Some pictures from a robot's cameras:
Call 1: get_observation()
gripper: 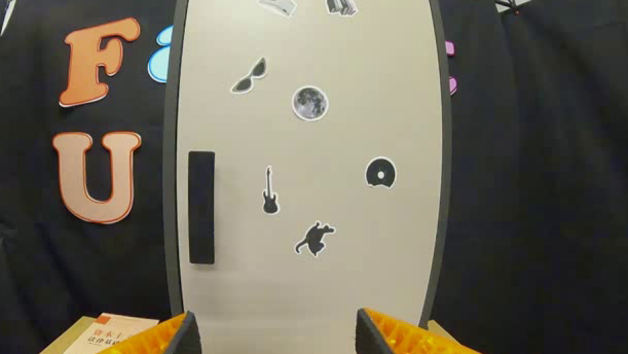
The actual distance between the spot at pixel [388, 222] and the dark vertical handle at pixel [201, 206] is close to 238 millimeters.
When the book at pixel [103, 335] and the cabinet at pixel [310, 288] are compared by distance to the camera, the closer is the cabinet.
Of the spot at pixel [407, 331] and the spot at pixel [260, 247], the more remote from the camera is the spot at pixel [260, 247].
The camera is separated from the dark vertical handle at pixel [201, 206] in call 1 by 357 millimeters.
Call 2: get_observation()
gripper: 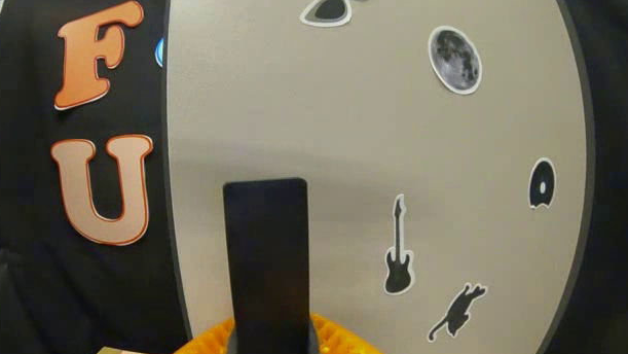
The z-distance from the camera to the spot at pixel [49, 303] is 695 millimeters.
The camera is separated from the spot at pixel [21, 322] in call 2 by 632 millimeters.
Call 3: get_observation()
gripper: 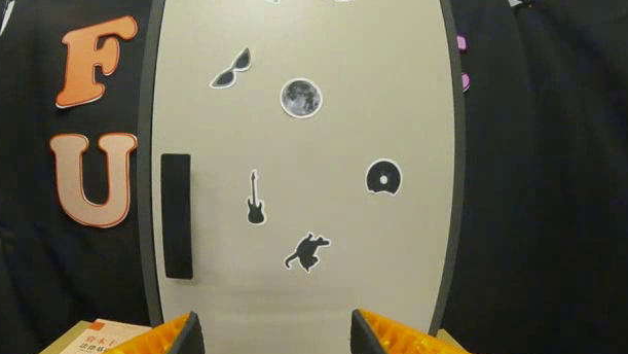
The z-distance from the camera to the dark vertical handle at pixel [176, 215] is 284 millimeters.
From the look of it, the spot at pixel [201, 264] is 300 millimeters from the camera.
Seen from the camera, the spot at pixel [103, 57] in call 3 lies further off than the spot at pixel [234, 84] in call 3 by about 438 millimeters.
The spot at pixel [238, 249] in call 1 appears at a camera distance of 389 millimeters.
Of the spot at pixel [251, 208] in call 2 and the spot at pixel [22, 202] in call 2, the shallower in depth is the spot at pixel [251, 208] in call 2.
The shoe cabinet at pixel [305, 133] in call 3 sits 311 millimeters from the camera.
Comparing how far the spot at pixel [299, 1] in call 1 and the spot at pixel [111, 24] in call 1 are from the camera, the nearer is the spot at pixel [299, 1] in call 1.
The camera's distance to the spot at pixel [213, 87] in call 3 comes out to 292 millimeters.
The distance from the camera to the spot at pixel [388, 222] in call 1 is 436 millimeters.
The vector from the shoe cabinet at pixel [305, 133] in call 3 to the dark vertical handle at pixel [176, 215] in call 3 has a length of 147 millimeters.
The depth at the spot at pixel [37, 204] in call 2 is 678 millimeters.
